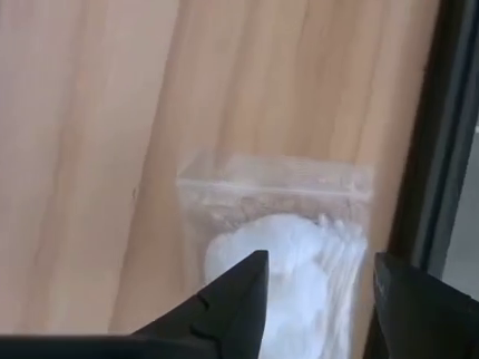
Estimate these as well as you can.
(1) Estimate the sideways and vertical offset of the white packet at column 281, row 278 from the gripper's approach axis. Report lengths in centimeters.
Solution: 1.7 cm left and 3.4 cm down.
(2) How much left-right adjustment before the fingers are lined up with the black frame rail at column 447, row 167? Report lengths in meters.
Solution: 0.070 m right.
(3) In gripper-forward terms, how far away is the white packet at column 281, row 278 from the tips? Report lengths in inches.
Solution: Around 1.8 in.
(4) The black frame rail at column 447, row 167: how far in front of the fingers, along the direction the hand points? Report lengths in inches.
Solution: Around 3.5 in.
